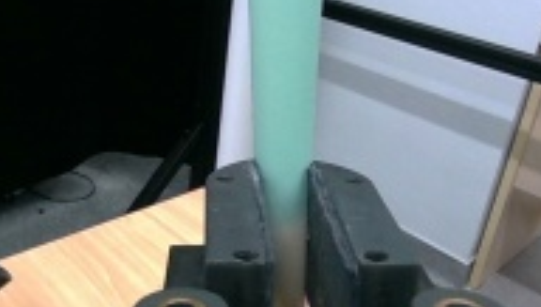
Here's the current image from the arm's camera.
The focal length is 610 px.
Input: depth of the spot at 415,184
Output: 1.71 m.
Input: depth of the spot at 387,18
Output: 1.32 m.
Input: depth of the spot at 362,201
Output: 0.09 m.
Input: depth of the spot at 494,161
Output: 1.54 m.
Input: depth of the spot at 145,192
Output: 1.67 m.
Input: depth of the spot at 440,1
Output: 1.50 m.
